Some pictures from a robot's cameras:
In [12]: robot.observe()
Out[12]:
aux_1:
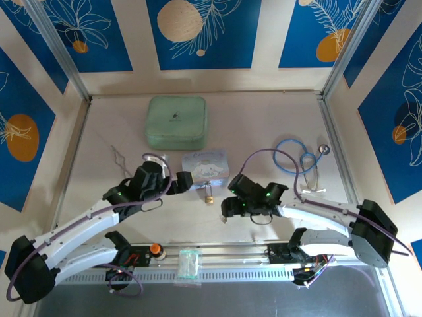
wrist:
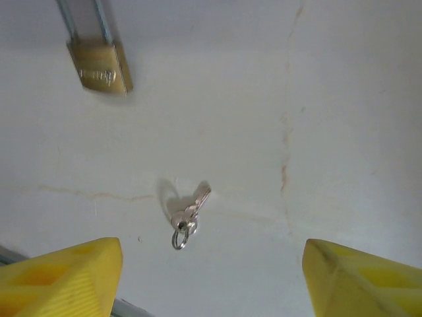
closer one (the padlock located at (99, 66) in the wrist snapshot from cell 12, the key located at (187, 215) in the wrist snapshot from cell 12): The padlock.
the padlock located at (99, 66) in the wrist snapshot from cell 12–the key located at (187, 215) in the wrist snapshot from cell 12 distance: 0.093 metres.
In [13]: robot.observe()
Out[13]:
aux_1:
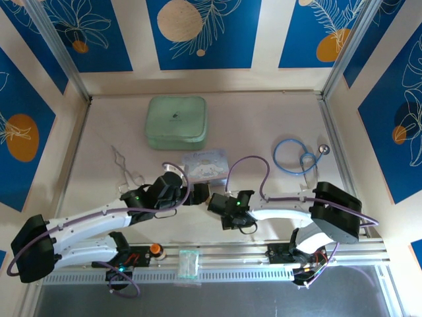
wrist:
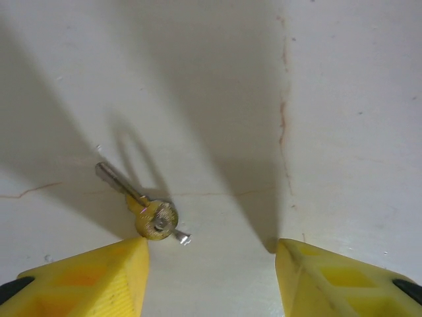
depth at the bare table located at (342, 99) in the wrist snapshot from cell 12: 0.116 metres.
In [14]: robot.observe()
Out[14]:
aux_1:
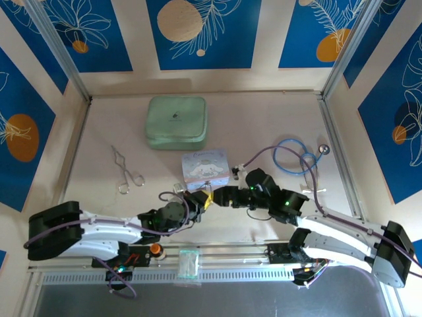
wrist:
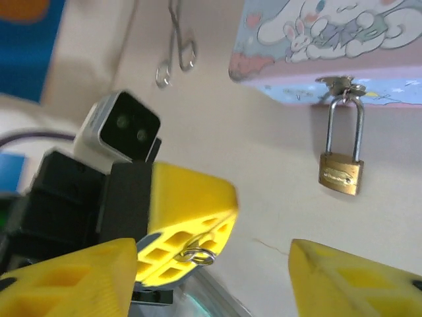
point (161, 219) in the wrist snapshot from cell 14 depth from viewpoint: 0.105 metres.
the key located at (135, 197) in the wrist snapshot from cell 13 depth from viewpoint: 0.089 metres.
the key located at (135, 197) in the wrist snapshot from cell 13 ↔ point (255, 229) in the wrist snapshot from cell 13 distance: 0.044 metres.
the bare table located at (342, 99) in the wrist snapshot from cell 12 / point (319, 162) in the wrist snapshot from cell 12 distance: 0.031 metres.
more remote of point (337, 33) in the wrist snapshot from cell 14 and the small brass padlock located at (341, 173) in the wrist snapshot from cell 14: The small brass padlock located at (341, 173) in the wrist snapshot from cell 14.
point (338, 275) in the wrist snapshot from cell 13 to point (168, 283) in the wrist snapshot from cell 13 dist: 0.062 metres.
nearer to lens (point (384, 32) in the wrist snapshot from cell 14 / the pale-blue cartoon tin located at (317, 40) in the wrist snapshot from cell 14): Point (384, 32) in the wrist snapshot from cell 14.
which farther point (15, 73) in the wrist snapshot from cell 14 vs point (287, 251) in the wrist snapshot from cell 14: Point (15, 73) in the wrist snapshot from cell 14.
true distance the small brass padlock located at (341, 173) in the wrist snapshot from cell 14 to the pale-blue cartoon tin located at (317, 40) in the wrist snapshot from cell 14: 0.095 metres.
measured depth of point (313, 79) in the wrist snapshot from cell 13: 0.077 metres.
